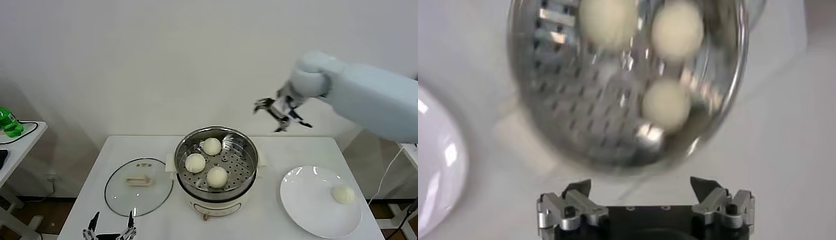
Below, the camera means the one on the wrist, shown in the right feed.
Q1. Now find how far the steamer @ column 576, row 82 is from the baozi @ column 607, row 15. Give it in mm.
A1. 97 mm

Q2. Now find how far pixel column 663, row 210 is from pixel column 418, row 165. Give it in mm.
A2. 430 mm

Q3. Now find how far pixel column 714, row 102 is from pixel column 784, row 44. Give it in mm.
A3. 481 mm

